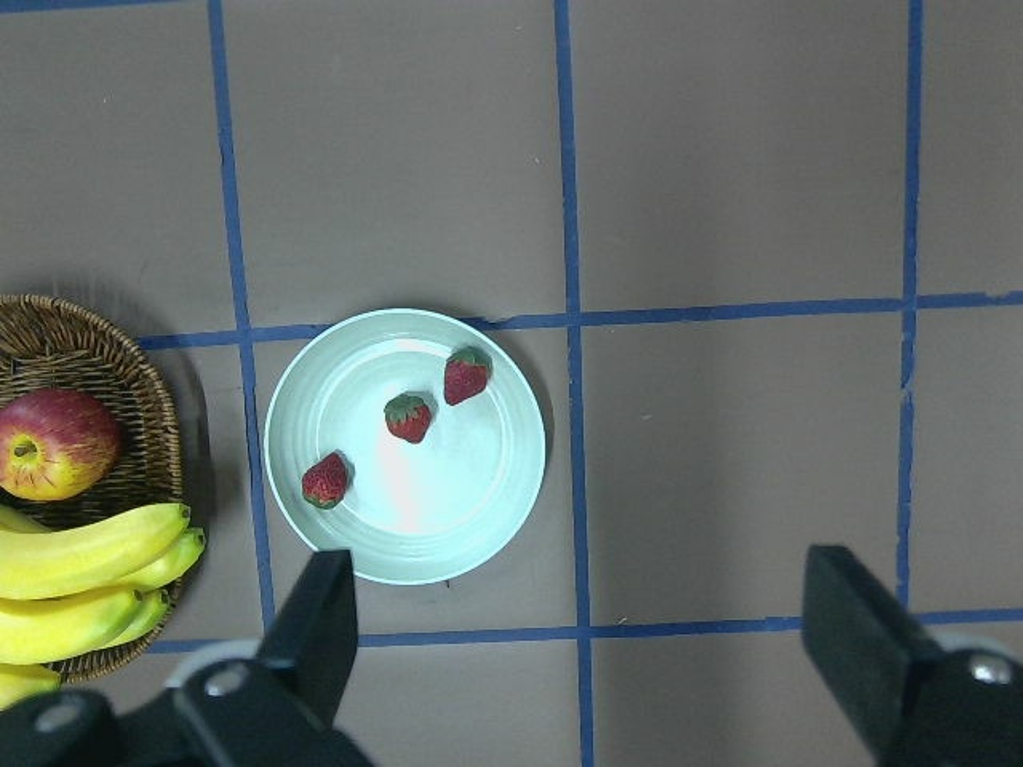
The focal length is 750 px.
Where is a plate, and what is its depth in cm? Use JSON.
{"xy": [432, 507], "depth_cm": 54.9}
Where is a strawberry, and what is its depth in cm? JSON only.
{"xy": [406, 414], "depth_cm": 51.3}
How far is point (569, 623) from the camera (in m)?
0.565
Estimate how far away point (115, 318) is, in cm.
53.8
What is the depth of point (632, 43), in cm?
50.9
